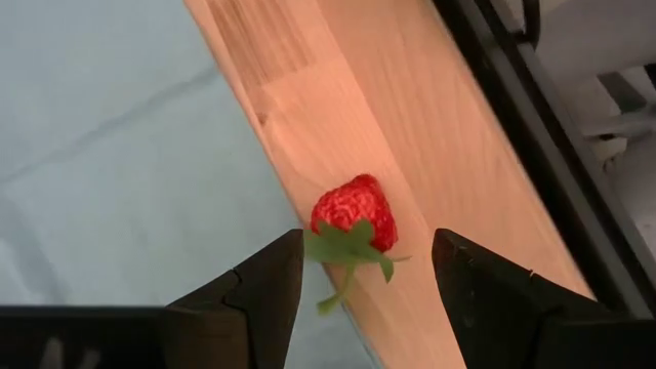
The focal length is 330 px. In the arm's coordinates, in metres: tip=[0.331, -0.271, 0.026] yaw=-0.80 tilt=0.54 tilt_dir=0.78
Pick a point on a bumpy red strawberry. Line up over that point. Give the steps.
Bumpy red strawberry: pixel (355, 216)
Spot straight below the gripper: (361, 245)
Offset right in the picture ≈ -0.002 m
Offset up in the picture ≈ 0.009 m
Picture right, in the arm's axes = (cos(yaw), sin(yaw)) = (cos(-0.80), sin(-0.80)) = (0.697, -0.717)
Picture up, in the arm's axes = (-sin(yaw), cos(yaw)) = (0.717, 0.697)
Move = offset right × picture right + offset up × picture up = -0.002 × (0.697, -0.717) + 0.009 × (0.717, 0.697) = (0.005, 0.008) m
New position = tip + move = (0.331, -0.271) + (0.005, 0.008) = (0.336, -0.263) m
Length of the move = √(0.005² + 0.008²) = 0.009 m
Lined up before moving (within 0.02 m)? 0.009 < 0.02, so yes
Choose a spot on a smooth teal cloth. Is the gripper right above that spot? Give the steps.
Smooth teal cloth: pixel (113, 154)
Spot straight below the gripper: (361, 245)
Offset right in the picture ≈ -0.100 m
Offset up in the picture ≈ 0.037 m
Picture right, in the arm's axes = (cos(yaw), sin(yaw)) = (cos(-0.80), sin(-0.80)) = (0.697, -0.717)
Picture up, in the arm's axes = (-sin(yaw), cos(yaw)) = (0.717, 0.697)
Move = offset right × picture right + offset up × picture up = -0.100 × (0.697, -0.717) + 0.037 × (0.717, 0.697) = (-0.043, 0.097) m
New position = tip + move = (0.331, -0.271) + (-0.043, 0.097) = (0.288, -0.174) m
Length of the move = √((-0.043)² + 0.097²) = 0.106 m
Lined up (within 0.02 m)? 0.106 ≥ 0.02, so no
